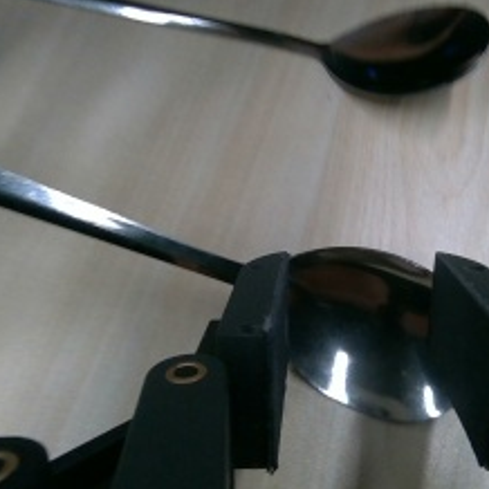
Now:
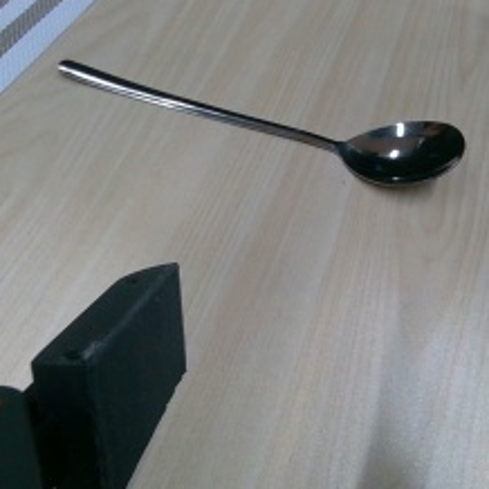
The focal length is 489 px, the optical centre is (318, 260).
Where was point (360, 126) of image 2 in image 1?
[349, 17]
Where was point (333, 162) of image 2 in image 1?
[314, 70]
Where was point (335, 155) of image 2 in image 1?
[316, 61]
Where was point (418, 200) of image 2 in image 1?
[428, 115]
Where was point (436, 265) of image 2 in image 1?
[455, 205]
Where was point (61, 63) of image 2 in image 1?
out of view
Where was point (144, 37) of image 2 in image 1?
out of view
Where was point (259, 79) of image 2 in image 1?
out of view
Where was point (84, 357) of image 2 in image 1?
on the gripper
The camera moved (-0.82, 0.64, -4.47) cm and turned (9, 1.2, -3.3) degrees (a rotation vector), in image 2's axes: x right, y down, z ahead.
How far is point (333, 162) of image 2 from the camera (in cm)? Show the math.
Match in image 1: (314, 70)
Lens distortion: small
With the camera's turn undone = (314, 70) rotated by (-9, -1.2, 3.3) degrees = (312, 154)
Parallax in x = 312 − 333 = -21 px
Pixels from centre = 312 − 318 = -6 px
Depth = (focal length × move right − pixels from centre × move ahead) ÷ parallax = (489 × (-0.82) − (-6) × (-4.47)) ÷ (-21) = (-400.98 − 26.82) ÷ (-21) = -427.8 ÷ (-21) = 20.4 cm
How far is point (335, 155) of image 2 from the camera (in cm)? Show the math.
Match in image 1: (316, 61)
Lens distortion: small
With the camera's turn undone = (316, 61) rotated by (-9, -1.2, 3.3) degrees = (315, 146)
Parallax in x = 315 − 335 = -20 px
Pixels from centre = 315 − 318 = -3 px
Depth = (focal length × move right − pixels from centre × move ahead) ÷ parallax = (489 × (-0.82) − (-3) × (-4.47)) ÷ (-20) = (-400.98 − 13.41) ÷ (-20) = -414.39 ÷ (-20) = 20.7 cm
